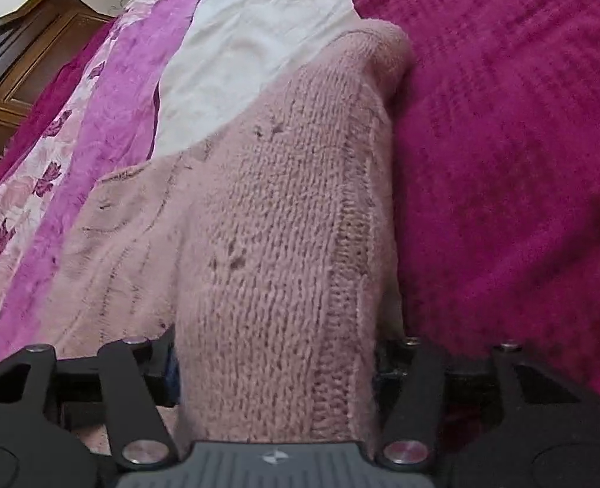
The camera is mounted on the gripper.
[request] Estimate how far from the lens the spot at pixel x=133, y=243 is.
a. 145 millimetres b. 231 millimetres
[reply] b. 231 millimetres
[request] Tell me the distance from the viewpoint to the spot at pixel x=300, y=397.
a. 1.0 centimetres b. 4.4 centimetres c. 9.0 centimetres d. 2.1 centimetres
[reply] c. 9.0 centimetres
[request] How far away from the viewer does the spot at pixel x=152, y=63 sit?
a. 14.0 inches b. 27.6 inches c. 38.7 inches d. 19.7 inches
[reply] b. 27.6 inches
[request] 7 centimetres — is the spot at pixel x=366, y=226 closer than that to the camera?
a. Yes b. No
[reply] b. No
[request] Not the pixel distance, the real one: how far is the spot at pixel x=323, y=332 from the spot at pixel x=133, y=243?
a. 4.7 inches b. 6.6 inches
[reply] b. 6.6 inches
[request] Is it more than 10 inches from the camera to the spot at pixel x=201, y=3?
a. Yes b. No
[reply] a. Yes
